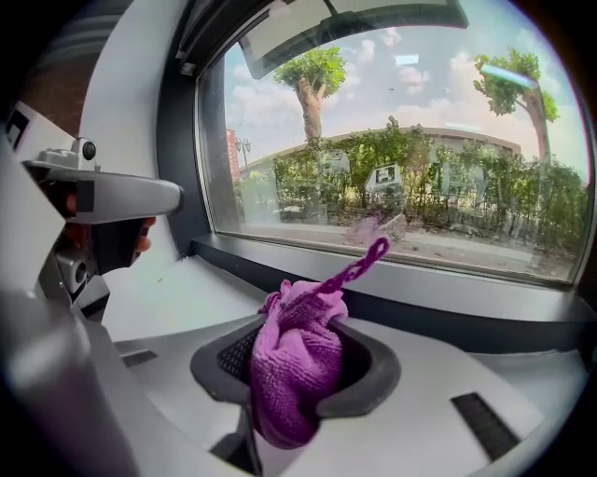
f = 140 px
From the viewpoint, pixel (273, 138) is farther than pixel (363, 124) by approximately 8.3 cm.
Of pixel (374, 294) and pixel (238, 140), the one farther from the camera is pixel (238, 140).
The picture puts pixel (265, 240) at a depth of 28.5 cm.
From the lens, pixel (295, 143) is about 20.2 cm away.
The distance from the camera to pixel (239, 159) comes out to 29.1 cm.
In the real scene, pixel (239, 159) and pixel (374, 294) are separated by 36.7 cm, point to point.
